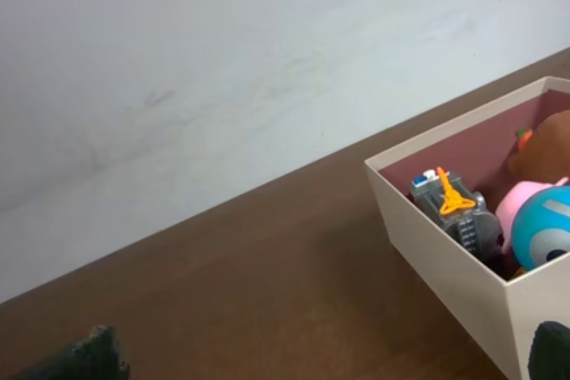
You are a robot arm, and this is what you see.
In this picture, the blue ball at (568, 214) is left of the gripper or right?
right
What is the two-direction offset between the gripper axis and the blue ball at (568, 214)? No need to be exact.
14 centimetres to the right and 4 centimetres down
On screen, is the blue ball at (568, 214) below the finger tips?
no
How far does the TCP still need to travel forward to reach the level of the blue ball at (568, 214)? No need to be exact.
~14 centimetres
